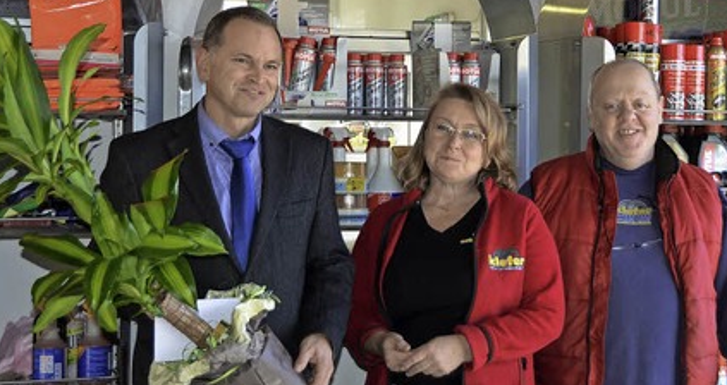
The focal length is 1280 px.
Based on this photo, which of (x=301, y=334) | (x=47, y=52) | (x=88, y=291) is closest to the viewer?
(x=88, y=291)

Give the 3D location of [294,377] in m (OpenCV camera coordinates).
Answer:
(-0.14, 0.37, 2.57)

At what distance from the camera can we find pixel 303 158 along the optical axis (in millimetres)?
2942

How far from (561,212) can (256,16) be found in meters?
0.88

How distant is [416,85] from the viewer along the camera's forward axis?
4306mm

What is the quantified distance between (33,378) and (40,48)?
0.97m

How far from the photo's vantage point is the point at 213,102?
291 centimetres

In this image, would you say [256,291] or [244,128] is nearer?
[256,291]

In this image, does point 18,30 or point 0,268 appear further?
point 0,268

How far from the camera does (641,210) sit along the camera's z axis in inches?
121

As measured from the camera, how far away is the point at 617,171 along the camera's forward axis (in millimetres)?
3116

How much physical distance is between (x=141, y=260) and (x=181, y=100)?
1562 millimetres

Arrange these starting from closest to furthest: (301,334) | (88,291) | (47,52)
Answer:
(88,291)
(301,334)
(47,52)

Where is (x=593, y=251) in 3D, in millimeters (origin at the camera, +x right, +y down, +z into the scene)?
(552, 142, 3049)

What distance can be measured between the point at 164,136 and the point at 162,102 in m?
1.16

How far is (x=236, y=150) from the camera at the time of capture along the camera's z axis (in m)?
2.89

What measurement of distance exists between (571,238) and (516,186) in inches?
7.2

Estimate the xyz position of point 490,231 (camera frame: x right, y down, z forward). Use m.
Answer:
(0.30, 0.09, 2.97)

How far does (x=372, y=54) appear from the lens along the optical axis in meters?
4.25

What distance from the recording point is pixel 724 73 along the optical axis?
14.6 ft

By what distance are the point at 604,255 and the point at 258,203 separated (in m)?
0.83

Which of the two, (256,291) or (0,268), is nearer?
(256,291)

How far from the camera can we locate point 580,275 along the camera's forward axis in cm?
305
